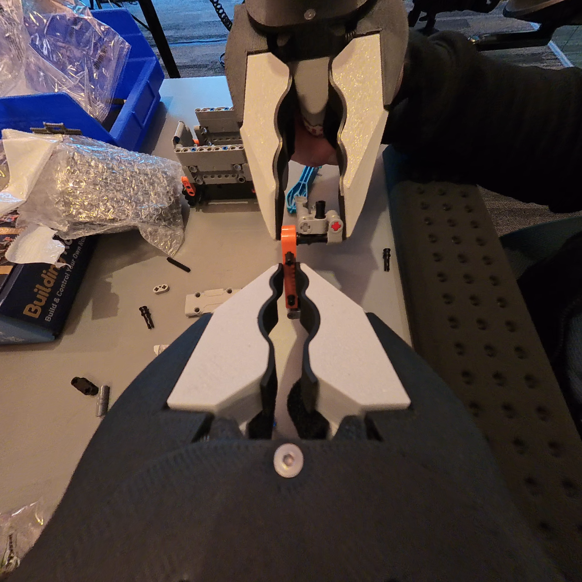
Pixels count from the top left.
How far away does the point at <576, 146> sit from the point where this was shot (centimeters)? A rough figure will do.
23cm

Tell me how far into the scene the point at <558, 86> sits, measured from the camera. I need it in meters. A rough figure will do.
0.22m

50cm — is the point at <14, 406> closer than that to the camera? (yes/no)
Yes

